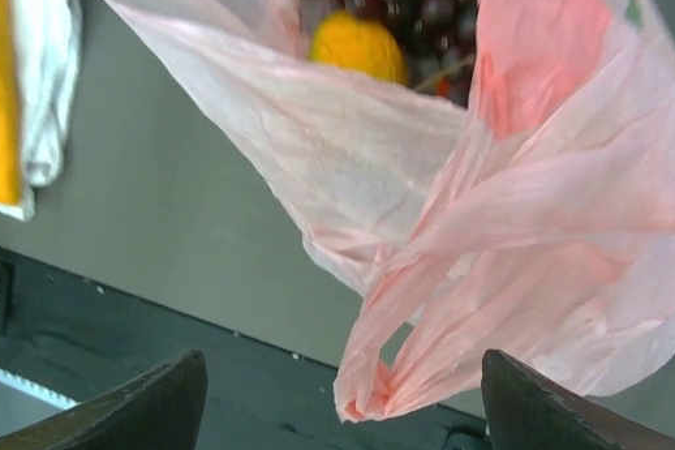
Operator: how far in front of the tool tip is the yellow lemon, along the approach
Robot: Around 217mm to go.
